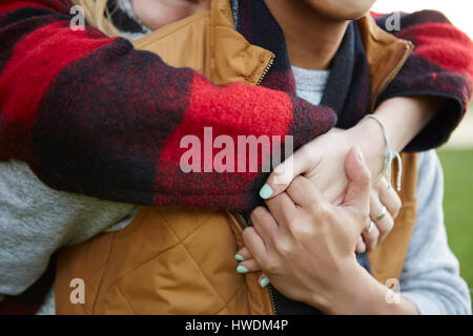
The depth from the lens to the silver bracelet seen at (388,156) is 53 cm.
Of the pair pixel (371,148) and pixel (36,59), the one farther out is pixel (371,148).
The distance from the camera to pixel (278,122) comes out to 46 cm.
